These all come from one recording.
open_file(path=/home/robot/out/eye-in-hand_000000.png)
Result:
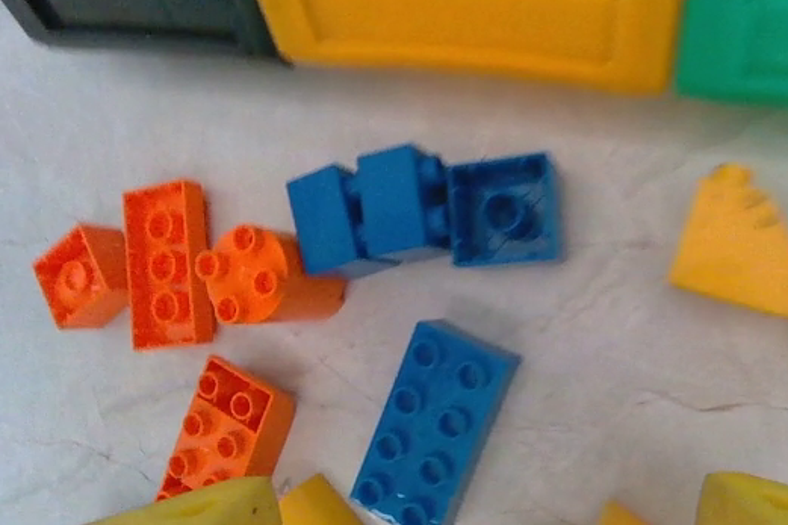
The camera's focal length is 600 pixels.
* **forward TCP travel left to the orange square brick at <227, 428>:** 9.8 cm
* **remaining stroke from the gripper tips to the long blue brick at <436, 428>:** 7.4 cm
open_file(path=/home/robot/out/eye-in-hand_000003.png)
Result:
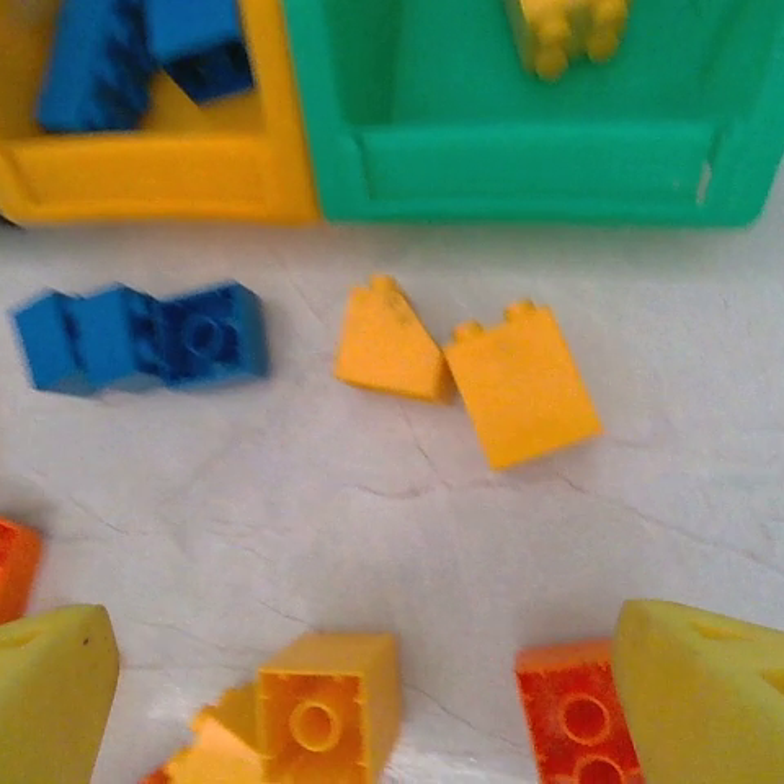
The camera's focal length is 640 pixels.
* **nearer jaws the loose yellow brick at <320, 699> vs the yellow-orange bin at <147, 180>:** the loose yellow brick
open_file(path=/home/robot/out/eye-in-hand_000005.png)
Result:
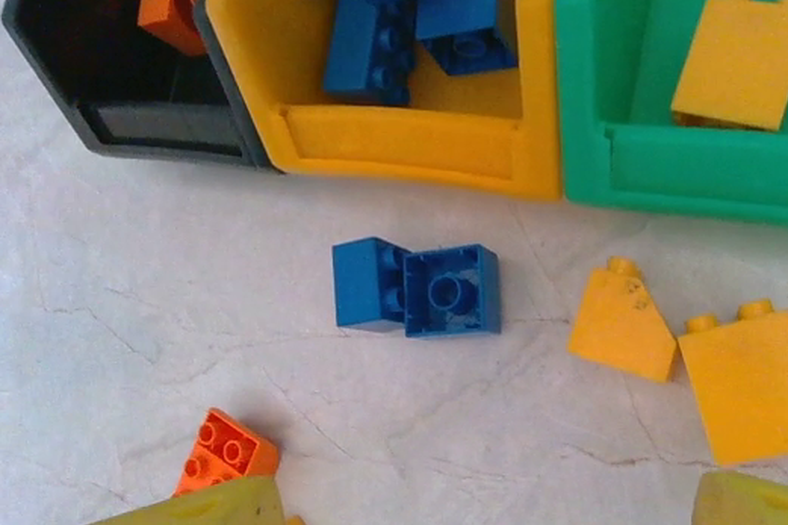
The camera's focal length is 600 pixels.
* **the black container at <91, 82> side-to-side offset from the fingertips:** 18.3 cm to the left
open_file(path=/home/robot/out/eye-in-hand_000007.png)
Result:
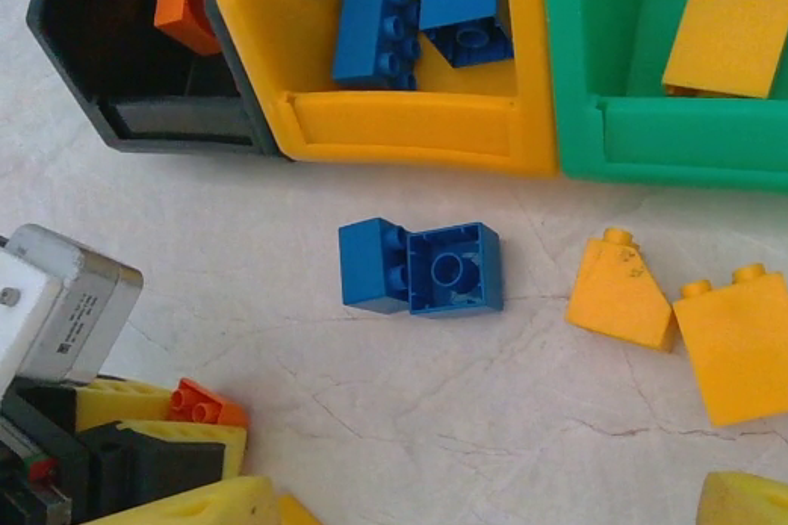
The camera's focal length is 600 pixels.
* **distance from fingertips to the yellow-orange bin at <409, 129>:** 15.5 cm
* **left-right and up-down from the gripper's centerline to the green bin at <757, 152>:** 7.9 cm to the right, 3.1 cm up
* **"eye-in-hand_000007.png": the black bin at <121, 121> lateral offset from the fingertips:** 17.7 cm to the left
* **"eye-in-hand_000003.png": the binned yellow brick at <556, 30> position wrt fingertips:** 5.7 cm to the right, 8.6 cm up, 14.4 cm forward
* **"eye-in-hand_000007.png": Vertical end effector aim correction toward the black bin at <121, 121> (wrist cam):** up
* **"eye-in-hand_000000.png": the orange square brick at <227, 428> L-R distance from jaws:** 9.1 cm to the left
